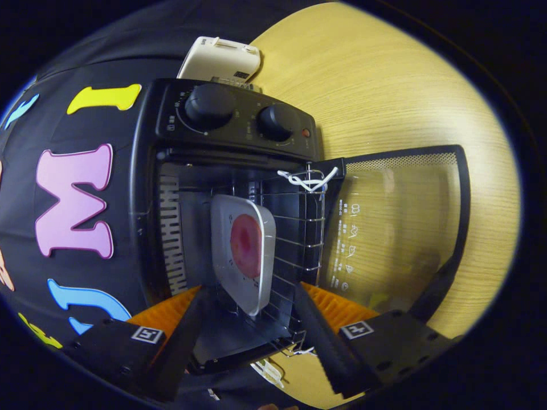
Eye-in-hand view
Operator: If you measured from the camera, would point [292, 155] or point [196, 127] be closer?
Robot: point [196, 127]
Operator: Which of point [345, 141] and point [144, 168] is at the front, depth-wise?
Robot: point [144, 168]
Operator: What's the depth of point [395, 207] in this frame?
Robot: 5.8 inches
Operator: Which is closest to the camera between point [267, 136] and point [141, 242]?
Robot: point [141, 242]
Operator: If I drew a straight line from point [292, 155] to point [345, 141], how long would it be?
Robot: 2.9 inches
